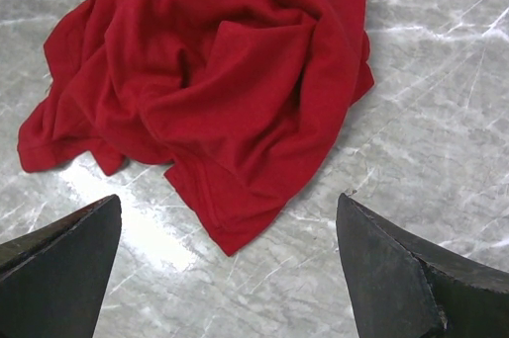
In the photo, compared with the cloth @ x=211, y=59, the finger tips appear lower.
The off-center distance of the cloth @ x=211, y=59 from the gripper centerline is 1.9 centimetres to the left.
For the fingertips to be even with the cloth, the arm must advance 17.5 centimetres.
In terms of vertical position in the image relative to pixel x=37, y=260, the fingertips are further up.
